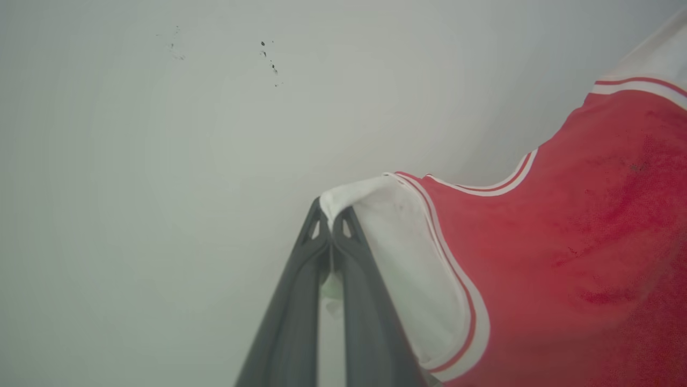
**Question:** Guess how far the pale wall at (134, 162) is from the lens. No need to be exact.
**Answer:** 13 inches

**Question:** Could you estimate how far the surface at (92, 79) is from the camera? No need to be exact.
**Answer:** 12 inches

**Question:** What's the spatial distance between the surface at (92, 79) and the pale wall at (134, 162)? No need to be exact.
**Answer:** 4 inches

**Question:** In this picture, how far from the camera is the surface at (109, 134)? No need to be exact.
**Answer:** 13 inches

